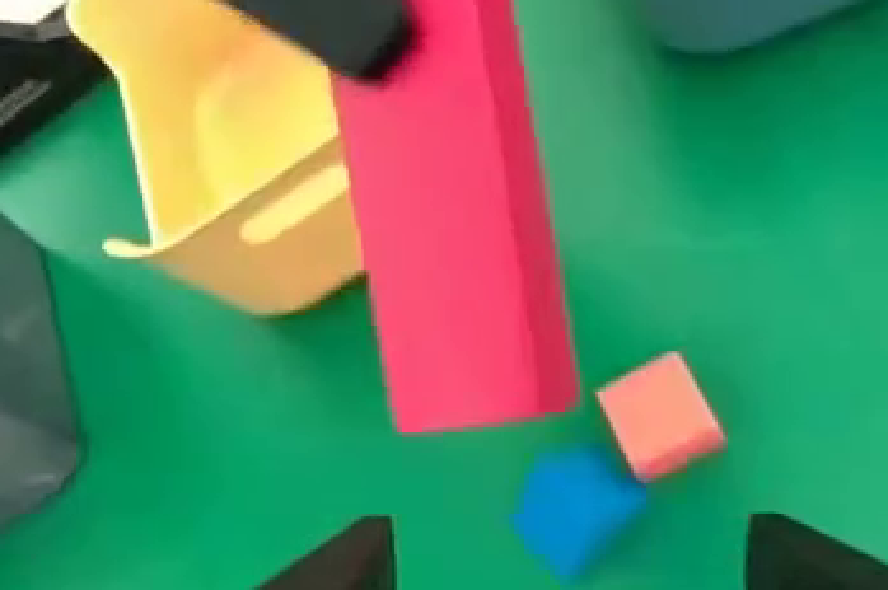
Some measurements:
Q: If the camera moved only as far as the blue block near [581, 502] is away, would it still fall short of the red block near [446, 184]?
A: No.
Q: If a robot misplaced the red block near [446, 184] onto the blue block near [581, 502]'s location, which direction in the image fixes it, left or right?
A: Left.
Q: If the two objects were slid sideways until they lined up along the camera's line of sight, which would be blocked from view, the red block near [446, 184] or the blue block near [581, 502]?
A: The blue block.
Q: Suppose a fan blew on the blue block near [581, 502] from the side that faces away from the centre of the picture. Which way would it get pushed, right or left?
A: Left.
